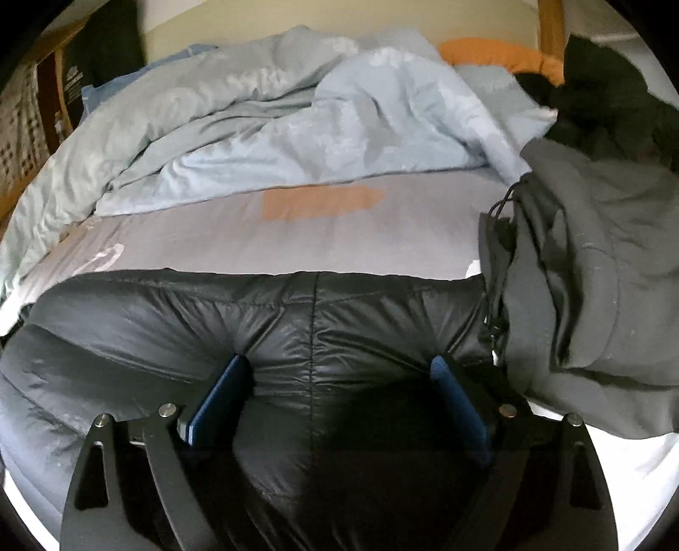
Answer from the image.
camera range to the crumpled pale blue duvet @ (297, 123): 28.0 centimeters.
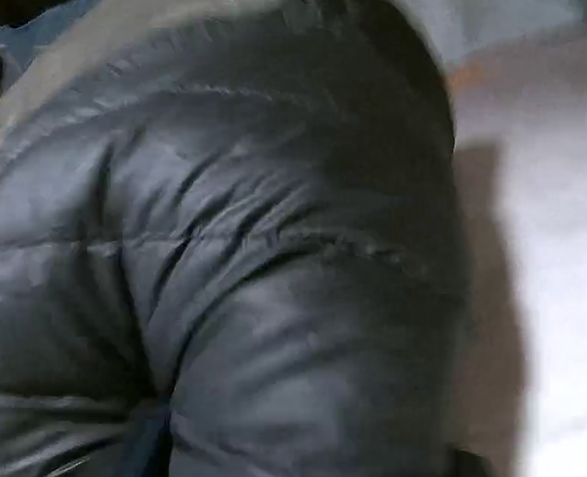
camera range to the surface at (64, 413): 9.2 centimeters.
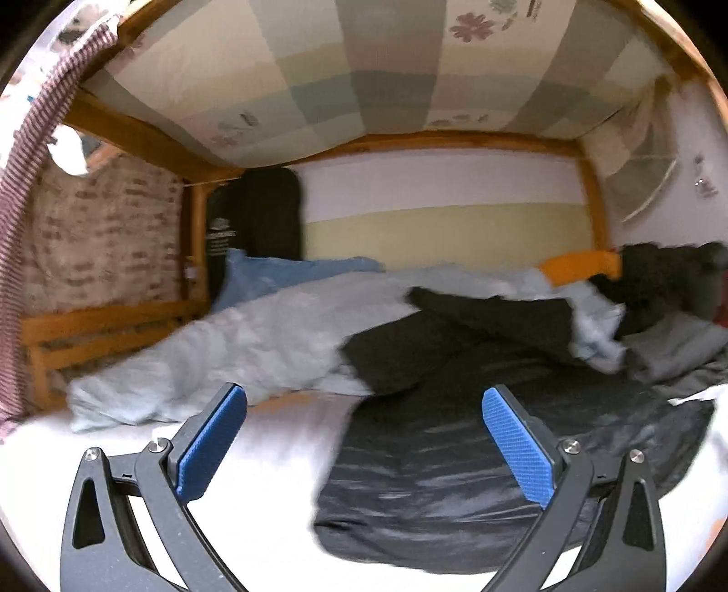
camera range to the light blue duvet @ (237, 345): 68.6 centimeters.
